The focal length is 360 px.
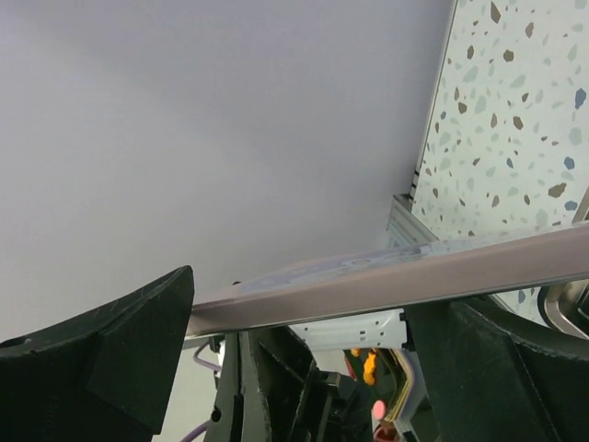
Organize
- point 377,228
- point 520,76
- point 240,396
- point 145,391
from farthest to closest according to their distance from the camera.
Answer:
point 377,228 → point 520,76 → point 240,396 → point 145,391

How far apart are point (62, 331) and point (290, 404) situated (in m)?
0.189

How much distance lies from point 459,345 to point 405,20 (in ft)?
2.133

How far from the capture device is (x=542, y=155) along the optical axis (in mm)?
459

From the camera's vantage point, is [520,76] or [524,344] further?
[520,76]

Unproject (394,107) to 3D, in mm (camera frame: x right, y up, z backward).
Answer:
(177, 228, -691)

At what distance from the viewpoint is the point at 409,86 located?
2.217 ft

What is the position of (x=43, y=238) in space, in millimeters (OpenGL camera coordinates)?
(-447, -20, -619)

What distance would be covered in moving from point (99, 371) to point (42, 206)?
64.4 centimetres

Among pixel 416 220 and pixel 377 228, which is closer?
pixel 416 220

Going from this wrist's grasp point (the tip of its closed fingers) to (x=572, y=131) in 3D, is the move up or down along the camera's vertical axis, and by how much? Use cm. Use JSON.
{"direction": "up", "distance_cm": 13.0}

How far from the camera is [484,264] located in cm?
9.6

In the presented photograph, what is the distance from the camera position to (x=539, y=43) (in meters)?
0.443

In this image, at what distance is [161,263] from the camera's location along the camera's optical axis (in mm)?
720

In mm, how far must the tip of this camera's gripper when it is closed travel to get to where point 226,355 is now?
106

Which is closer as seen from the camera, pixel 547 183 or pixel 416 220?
pixel 547 183

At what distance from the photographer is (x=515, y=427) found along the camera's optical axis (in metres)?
0.074

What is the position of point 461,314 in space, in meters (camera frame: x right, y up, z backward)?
(0.043, -0.023, -0.096)

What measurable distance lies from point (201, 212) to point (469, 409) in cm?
64.2

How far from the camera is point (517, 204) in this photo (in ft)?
1.664

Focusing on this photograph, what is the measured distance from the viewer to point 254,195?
27.63 inches

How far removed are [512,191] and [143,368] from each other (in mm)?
545

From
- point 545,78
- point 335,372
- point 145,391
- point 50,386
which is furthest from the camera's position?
point 545,78

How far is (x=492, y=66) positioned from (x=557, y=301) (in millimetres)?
335

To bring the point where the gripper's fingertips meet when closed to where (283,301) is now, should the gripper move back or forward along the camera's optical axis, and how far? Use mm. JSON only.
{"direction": "back", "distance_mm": 24}

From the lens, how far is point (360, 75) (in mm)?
637

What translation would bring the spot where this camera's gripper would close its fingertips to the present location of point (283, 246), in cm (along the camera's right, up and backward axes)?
(-3.8, -2.5, -64.2)
